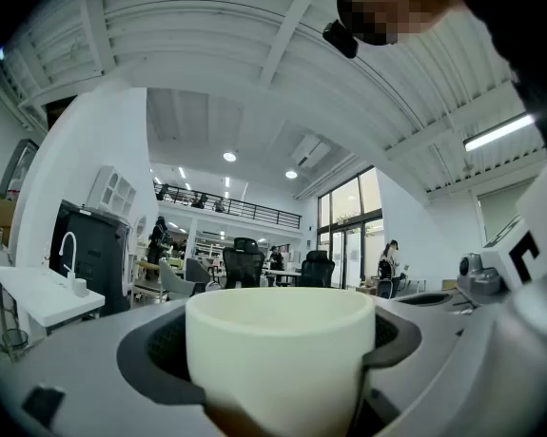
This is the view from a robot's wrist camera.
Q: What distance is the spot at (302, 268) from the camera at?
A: 1.98 meters
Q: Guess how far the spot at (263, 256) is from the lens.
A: 1.50 meters
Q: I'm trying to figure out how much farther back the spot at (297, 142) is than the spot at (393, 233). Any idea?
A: 2.34 meters
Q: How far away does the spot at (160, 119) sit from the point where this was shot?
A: 4.51 meters
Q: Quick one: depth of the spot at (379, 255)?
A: 3.50 meters
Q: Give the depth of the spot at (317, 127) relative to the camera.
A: 1.39 meters
